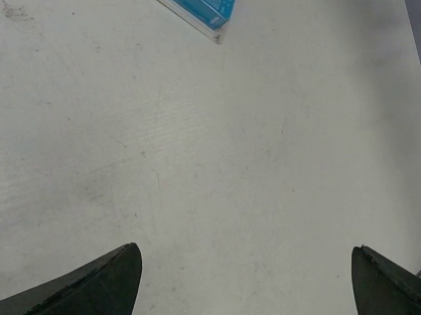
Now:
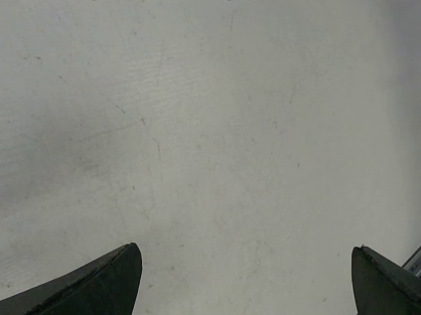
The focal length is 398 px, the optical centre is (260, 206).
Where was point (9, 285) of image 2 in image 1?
hidden
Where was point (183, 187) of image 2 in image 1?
[182, 213]
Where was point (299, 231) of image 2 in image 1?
[297, 253]
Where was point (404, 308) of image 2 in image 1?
on the gripper
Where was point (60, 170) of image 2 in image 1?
[69, 200]
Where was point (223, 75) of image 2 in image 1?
[216, 111]
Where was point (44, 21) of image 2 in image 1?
[55, 72]
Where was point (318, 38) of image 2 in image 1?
[306, 73]
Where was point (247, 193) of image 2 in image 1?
[243, 218]
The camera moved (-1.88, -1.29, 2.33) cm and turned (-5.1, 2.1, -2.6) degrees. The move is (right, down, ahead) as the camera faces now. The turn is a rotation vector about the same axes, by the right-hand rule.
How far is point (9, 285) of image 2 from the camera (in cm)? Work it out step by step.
Same point in image 1: hidden, so can't triangulate
Depth by eye ~ 25.0 cm
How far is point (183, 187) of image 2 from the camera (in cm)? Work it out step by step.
Same point in image 1: (182, 213)
Lens distortion: small
With the camera's turn undone = (182, 213) rotated by (5.1, -2.1, 2.6) degrees = (167, 174)
Shift in x = 167 - 183 = -16 px
Pixels from centre = 167 - 260 = -93 px
Depth = (focal length * move right - pixels from centre * move ahead) / shift = (398 * (-1.88) - (-93) * 2.33) / (-16) = (-748.24 - (-216.69)) / (-16) = -531.55 / (-16) = 33.2 cm
